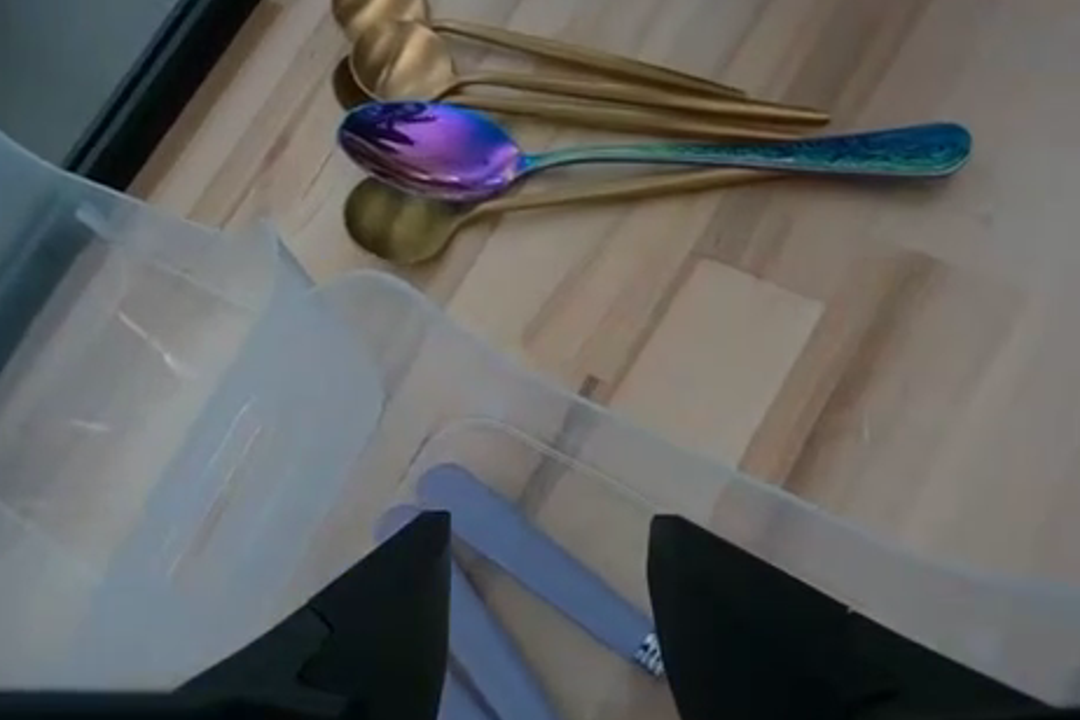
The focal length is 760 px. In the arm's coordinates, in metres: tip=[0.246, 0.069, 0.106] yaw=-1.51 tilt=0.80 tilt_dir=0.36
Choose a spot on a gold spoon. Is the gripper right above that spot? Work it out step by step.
Gold spoon: at (403, 227)
Going straight down, the gripper lands at: (655, 651)
Error right in the picture ≈ -0.074 m
Error up in the picture ≈ 0.147 m
Picture right, in the arm's axes = (cos(yaw), sin(yaw)) = (cos(-1.51), sin(-1.51)) = (0.061, -0.998)
Picture up, in the arm's axes = (-sin(yaw), cos(yaw)) = (0.998, 0.061)
Move = error right * picture right + error up * picture up = -0.074 * (0.061, -0.998) + 0.147 * (0.998, 0.061) = (0.142, 0.083) m
New position = tip + move = (0.246, 0.069) + (0.142, 0.083) = (0.388, 0.152) m
Distance to move = sqrt(0.142^2 + 0.083^2) = 0.164 m
Lined up (within 0.02 m)? 0.164 >= 0.02, so no
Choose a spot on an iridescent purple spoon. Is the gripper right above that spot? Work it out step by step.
Iridescent purple spoon: at (428, 148)
Going straight down, the gripper lands at: (655, 651)
Error right in the picture ≈ -0.060 m
Error up in the picture ≈ 0.169 m
Picture right, in the arm's axes = (cos(yaw), sin(yaw)) = (cos(-1.51), sin(-1.51)) = (0.061, -0.998)
Picture up, in the arm's axes = (-sin(yaw), cos(yaw)) = (0.998, 0.061)
Move = error right * picture right + error up * picture up = -0.060 * (0.061, -0.998) + 0.169 * (0.998, 0.061) = (0.165, 0.070) m
New position = tip + move = (0.246, 0.069) + (0.165, 0.070) = (0.411, 0.139) m
Distance to move = sqrt(0.165^2 + 0.070^2) = 0.179 m
Lined up (within 0.02 m)? 0.179 >= 0.02, so no
